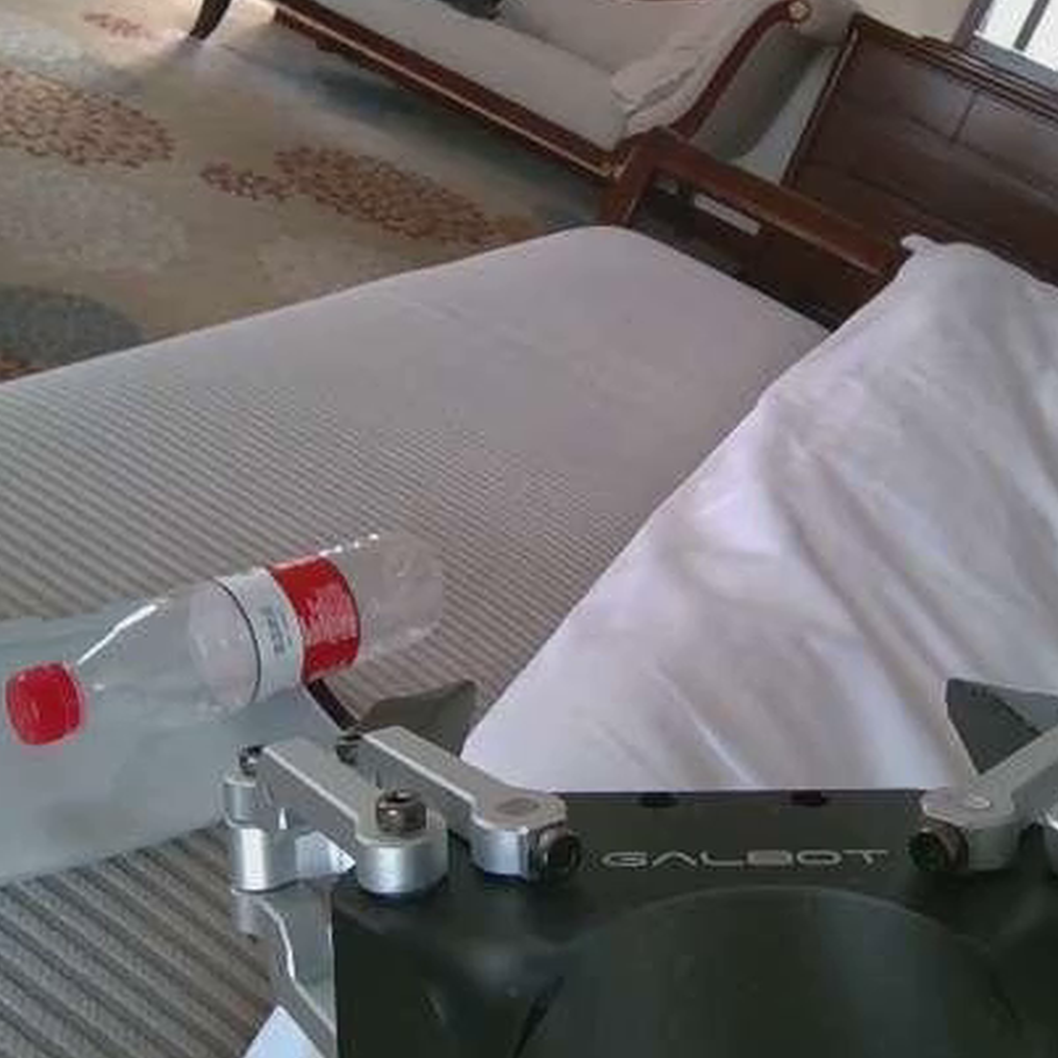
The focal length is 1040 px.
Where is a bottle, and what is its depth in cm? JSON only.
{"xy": [235, 640], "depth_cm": 47.1}
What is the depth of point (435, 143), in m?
3.245
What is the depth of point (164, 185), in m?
2.156
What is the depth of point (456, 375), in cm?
92.0
